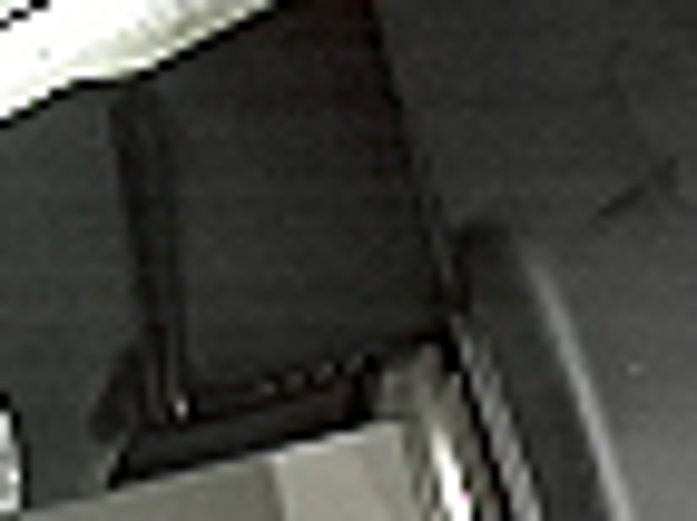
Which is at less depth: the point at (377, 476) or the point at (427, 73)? Going with the point at (377, 476).
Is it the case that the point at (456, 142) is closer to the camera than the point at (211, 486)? No
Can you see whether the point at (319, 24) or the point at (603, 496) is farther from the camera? the point at (319, 24)
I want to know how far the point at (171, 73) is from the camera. 559 millimetres or so.
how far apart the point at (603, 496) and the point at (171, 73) roughly 351 millimetres
